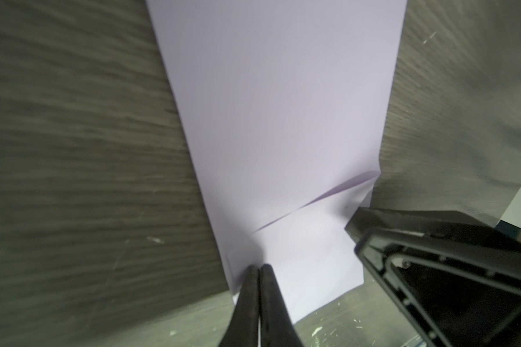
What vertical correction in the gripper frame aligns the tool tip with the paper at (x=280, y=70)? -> Up by 0.085 metres
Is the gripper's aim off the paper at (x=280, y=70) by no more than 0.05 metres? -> No
